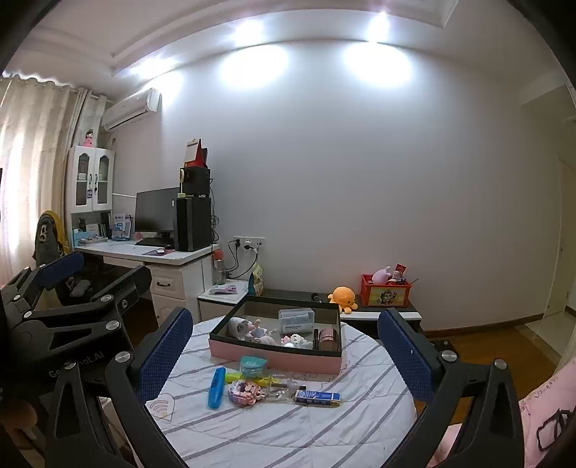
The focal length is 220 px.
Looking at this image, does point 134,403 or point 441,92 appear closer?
point 134,403

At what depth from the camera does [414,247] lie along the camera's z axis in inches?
56.94

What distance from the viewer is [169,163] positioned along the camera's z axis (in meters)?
1.705

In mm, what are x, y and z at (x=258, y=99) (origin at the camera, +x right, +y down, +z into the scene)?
(-199, -1168, 1476)

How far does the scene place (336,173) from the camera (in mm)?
1473

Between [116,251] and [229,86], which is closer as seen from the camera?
[116,251]

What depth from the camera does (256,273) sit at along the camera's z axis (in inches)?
60.46

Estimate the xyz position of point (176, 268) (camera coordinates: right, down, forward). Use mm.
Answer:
(-636, 128, 1210)

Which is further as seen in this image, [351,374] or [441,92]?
[441,92]

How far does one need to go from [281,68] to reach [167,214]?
4.962ft

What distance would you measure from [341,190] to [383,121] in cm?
64.9

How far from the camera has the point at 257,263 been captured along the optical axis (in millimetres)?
1648

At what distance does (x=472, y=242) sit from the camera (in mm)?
1330

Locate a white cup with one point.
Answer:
(236,326)

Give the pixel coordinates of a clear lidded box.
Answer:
[297, 319]

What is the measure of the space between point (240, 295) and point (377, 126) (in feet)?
5.130

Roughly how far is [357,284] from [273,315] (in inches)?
43.57

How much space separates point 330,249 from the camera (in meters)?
1.564

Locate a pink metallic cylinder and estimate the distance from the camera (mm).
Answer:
(328, 338), 444 mm

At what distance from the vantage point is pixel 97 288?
4.498 feet
